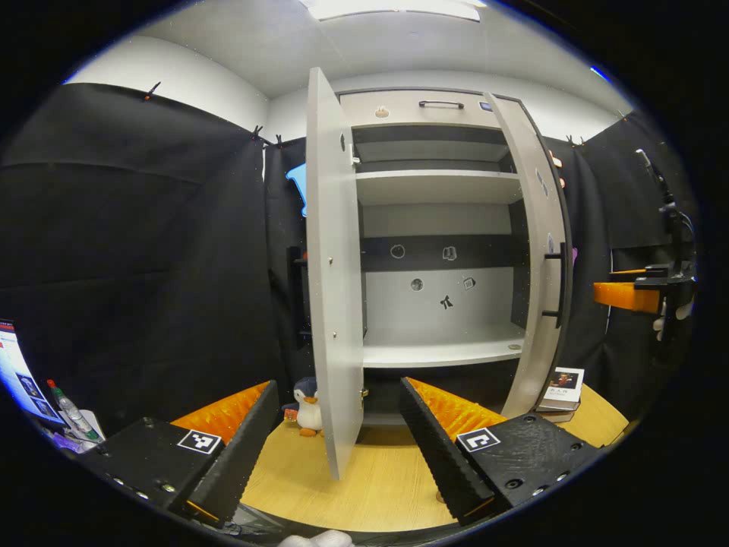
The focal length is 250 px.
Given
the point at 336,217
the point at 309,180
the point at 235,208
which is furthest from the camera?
the point at 235,208

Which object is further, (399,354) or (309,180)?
(399,354)

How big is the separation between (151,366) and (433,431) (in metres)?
0.927

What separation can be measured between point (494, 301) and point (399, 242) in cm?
38.9

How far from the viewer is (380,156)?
672 millimetres

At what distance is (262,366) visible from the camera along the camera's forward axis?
1084 mm

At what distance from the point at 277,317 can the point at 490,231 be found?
3.529 feet

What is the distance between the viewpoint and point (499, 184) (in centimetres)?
49.7

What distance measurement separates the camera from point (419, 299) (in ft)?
2.481

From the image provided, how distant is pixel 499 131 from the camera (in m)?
0.434

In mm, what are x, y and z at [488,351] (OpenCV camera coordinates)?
(302, 208, 510)

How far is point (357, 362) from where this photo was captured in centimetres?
42.0

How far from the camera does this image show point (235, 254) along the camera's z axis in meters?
0.947

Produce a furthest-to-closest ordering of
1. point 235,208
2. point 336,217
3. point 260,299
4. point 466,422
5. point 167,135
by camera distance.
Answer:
point 260,299, point 235,208, point 167,135, point 336,217, point 466,422

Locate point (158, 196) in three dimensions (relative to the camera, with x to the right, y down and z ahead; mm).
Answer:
(-675, -300, 560)

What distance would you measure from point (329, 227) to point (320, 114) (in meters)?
0.172

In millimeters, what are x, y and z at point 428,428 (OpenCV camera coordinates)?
(33, 84, 93)

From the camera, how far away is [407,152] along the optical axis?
2.068 ft

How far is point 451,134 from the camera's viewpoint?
0.498 meters

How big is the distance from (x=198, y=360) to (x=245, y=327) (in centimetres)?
30.1

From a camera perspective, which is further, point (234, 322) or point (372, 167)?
point (234, 322)

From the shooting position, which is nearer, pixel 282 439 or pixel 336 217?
pixel 336 217

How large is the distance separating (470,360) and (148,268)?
96.8cm
